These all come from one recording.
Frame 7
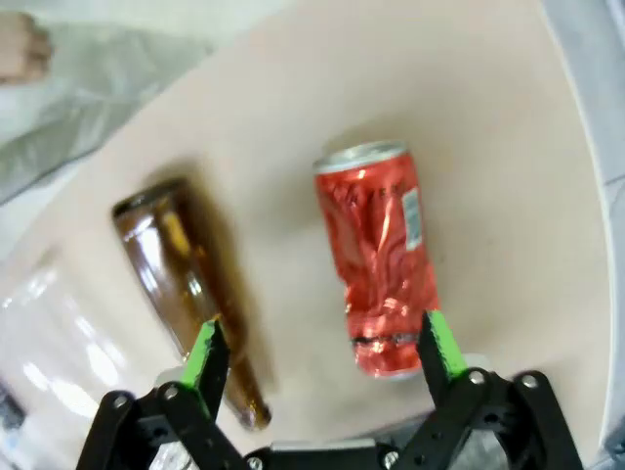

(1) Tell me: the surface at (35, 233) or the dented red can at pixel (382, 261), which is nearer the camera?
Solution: the dented red can at pixel (382, 261)
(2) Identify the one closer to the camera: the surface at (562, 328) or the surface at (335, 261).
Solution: the surface at (335, 261)
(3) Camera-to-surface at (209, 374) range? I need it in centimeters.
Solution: roughly 11.3 cm
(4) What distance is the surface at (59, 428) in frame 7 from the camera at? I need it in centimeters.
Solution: roughly 37.7 cm
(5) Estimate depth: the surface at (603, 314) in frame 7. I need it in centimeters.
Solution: roughly 22.7 cm
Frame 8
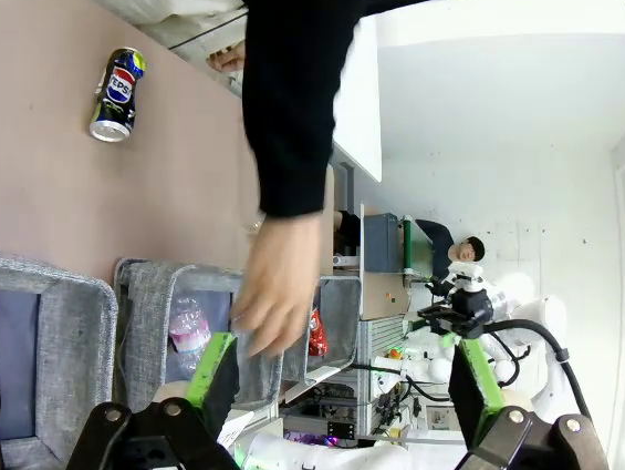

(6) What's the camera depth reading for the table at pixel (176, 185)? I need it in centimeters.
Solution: roughly 57.7 cm
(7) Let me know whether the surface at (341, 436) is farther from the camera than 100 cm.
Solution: yes
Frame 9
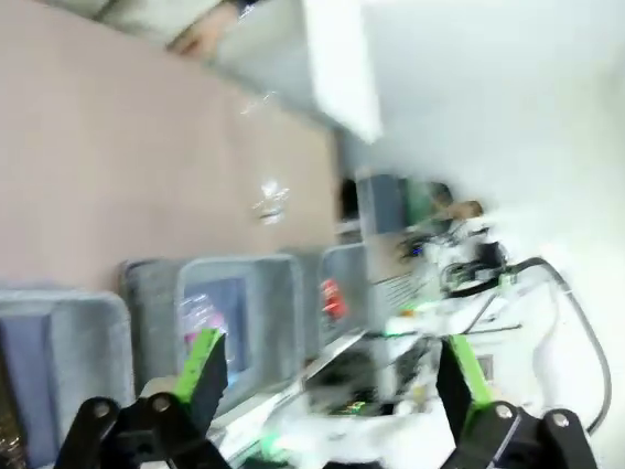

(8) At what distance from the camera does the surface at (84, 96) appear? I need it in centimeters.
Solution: roughly 42.2 cm
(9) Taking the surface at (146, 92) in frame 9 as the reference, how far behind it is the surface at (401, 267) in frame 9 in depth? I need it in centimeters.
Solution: roughly 199.5 cm
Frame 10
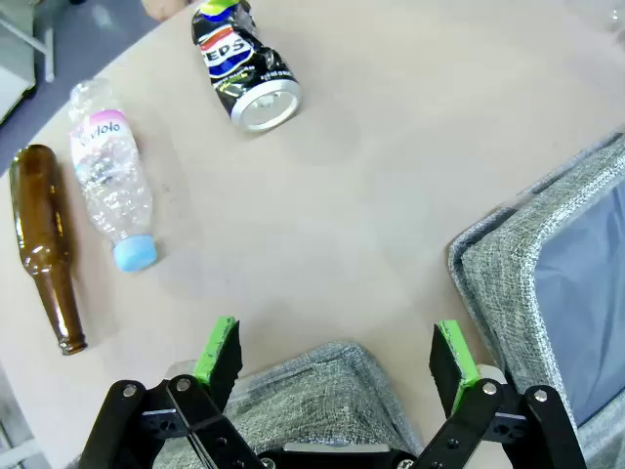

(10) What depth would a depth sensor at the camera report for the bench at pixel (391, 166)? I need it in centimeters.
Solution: roughly 24.4 cm
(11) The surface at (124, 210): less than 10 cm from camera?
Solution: no
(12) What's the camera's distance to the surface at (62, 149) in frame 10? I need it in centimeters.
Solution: roughly 29.0 cm
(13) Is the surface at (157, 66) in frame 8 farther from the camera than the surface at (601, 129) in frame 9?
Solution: no
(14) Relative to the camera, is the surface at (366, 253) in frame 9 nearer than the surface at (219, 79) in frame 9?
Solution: no
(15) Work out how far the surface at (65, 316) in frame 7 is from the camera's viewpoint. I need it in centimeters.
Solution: roughly 27.9 cm
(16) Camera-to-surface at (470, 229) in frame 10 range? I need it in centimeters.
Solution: roughly 22.9 cm
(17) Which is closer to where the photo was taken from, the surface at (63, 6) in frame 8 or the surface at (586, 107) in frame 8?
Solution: the surface at (63, 6) in frame 8
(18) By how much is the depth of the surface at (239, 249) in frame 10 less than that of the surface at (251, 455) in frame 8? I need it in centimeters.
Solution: 63.2 cm
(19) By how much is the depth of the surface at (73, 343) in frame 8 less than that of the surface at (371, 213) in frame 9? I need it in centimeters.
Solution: 164.7 cm
